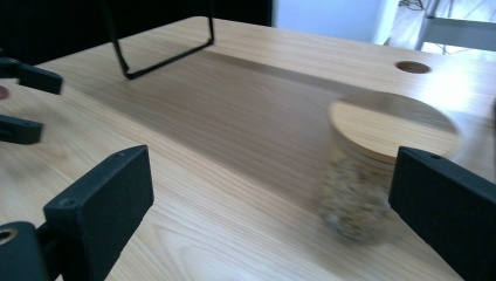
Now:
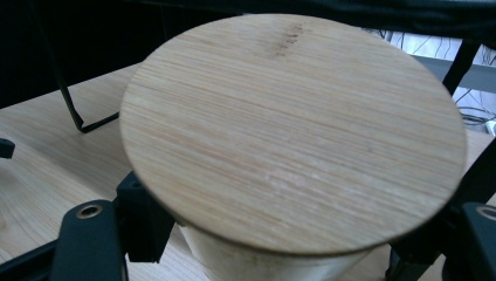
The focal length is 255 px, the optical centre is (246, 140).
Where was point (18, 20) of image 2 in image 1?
out of view
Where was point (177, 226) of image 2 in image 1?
hidden
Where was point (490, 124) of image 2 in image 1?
out of view
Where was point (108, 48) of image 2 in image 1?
[139, 21]
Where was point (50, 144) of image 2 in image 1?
[99, 89]
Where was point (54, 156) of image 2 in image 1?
[103, 99]
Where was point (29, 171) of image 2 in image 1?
[82, 111]
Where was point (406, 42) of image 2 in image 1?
[456, 6]
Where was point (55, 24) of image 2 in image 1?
out of view
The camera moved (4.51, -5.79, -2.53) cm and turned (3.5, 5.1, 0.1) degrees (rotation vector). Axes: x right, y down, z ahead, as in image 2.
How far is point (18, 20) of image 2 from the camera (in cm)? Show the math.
In image 1: out of view, so can't triangulate
Depth: about 98.2 cm
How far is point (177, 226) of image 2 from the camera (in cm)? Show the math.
In image 1: hidden, so can't triangulate
Depth: about 26.5 cm
